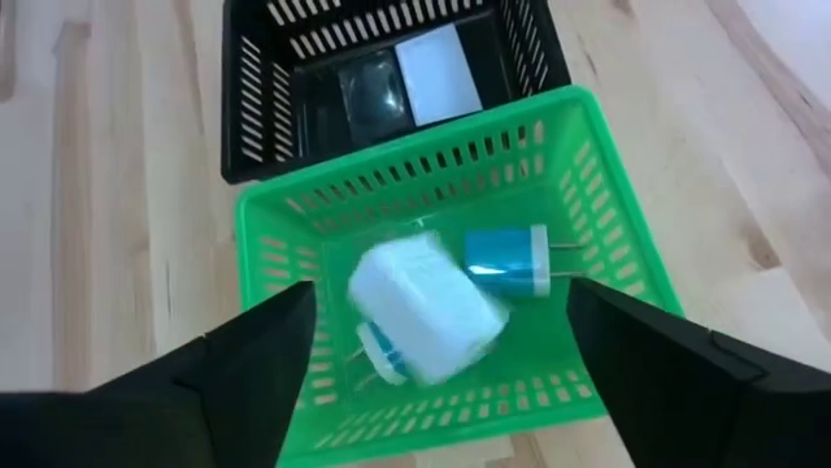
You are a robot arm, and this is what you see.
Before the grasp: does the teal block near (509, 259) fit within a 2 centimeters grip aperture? no
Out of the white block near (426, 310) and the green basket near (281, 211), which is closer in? The white block, it seems.
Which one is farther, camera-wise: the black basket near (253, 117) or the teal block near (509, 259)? The black basket is the more distant one.
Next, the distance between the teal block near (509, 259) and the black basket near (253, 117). roughly 5.8 inches
